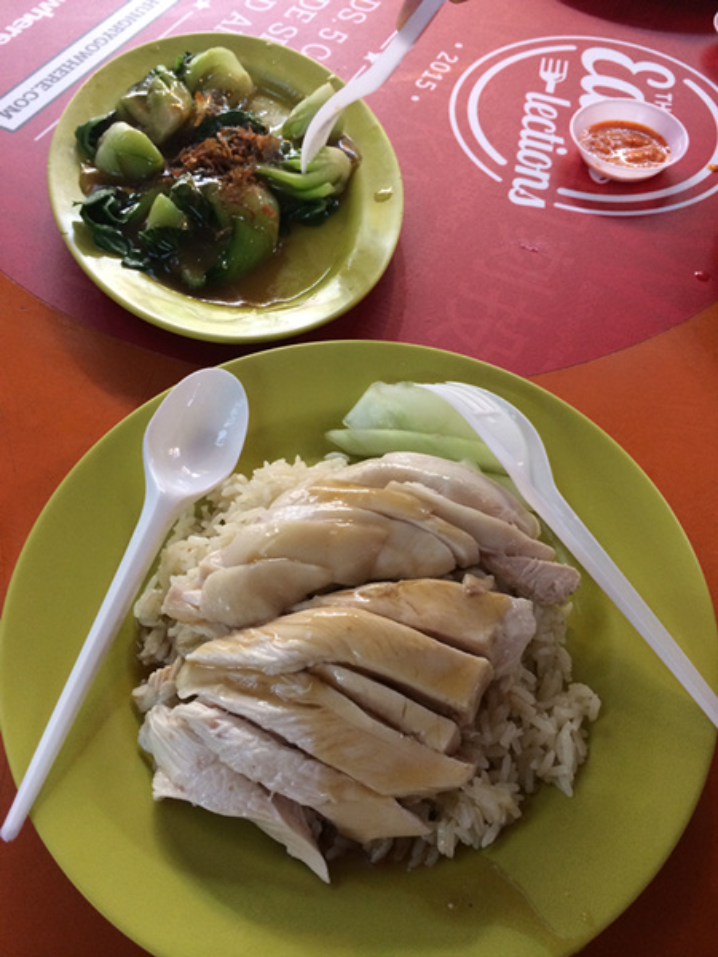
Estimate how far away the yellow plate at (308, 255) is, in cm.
42.5
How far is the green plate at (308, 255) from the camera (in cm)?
42.5
